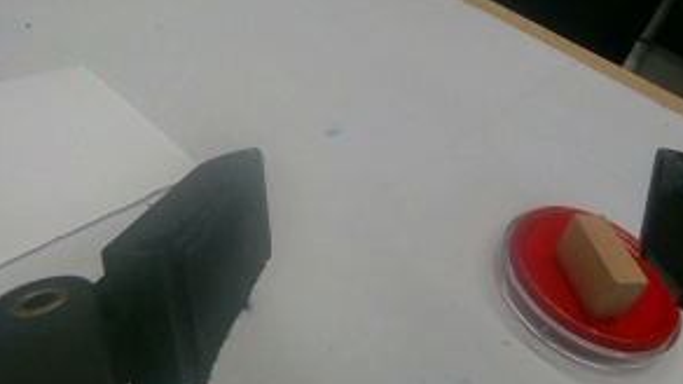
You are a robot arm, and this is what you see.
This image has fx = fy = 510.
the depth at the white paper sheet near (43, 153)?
20.4 centimeters
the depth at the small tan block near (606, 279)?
18.8 centimeters
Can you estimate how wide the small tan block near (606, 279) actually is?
2.7 centimeters
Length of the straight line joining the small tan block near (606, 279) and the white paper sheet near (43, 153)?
22.7 centimeters
